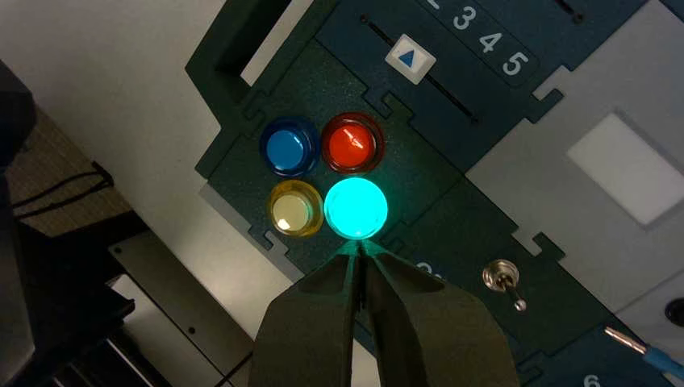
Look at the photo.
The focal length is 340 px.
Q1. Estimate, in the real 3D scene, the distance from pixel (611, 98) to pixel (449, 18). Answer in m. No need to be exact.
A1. 0.08m or so.

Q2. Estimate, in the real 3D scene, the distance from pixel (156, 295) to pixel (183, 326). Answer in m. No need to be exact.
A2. 0.05m or so.

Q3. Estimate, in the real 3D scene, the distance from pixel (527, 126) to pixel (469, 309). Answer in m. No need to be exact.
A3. 0.11m or so.

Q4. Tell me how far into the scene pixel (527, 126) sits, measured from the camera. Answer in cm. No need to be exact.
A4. Its depth is about 16cm.

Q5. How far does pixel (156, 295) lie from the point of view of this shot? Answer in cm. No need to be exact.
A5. I'd say 45cm.

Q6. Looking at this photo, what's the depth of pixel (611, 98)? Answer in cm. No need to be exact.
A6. About 15cm.

